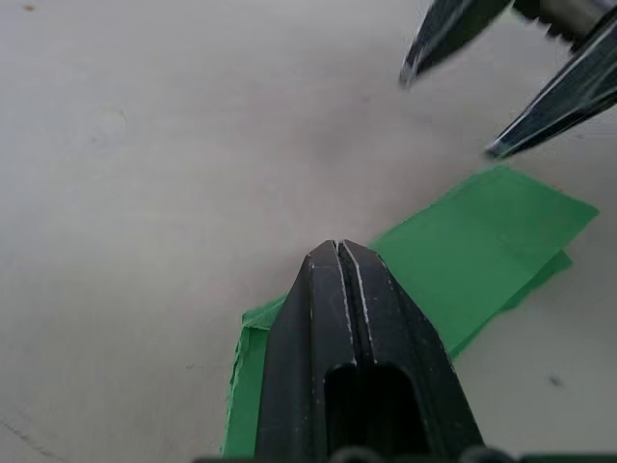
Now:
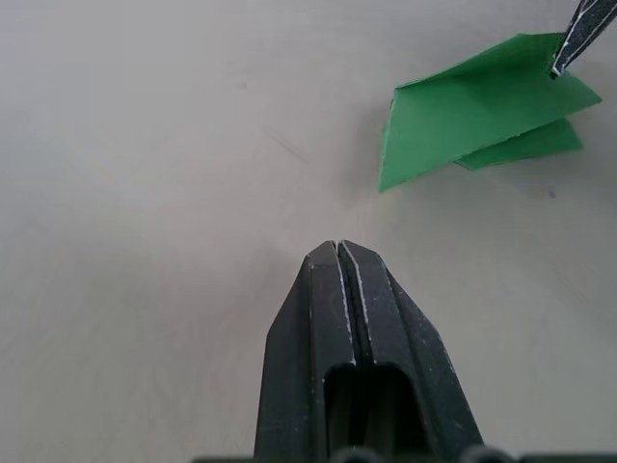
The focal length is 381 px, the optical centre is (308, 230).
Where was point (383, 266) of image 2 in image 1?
on the gripper
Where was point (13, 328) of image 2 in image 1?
out of view
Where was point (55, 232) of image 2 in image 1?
out of view
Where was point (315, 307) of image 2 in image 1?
on the gripper
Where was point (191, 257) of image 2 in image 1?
out of view
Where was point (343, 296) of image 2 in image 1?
on the gripper
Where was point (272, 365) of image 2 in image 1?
on the gripper
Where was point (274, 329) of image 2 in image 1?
on the gripper
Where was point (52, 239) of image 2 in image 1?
out of view
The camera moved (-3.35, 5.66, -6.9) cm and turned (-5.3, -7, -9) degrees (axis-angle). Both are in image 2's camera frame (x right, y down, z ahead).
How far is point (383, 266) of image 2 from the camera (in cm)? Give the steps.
Same point in image 1: it moves with the camera, so can't triangulate
Estimated depth ≈ 7.6 cm
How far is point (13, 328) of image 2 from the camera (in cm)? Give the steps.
Same point in image 1: out of view, so can't triangulate
Estimated depth ≈ 10.6 cm
